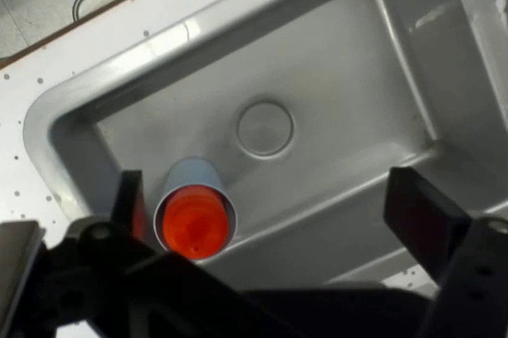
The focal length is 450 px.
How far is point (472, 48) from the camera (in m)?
0.233
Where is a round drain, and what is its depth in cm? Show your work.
Position in the image: (264, 129)
Edges: (237, 129), (293, 129)
Apparent size = 293 − 237 = 56 px
Actual size ≈ 3.9 cm
Depth = focal length × actual size / apparent size = 450 × 3.9 / 56 = 31.3 cm
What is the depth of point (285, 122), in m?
0.313
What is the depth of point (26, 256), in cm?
10.1
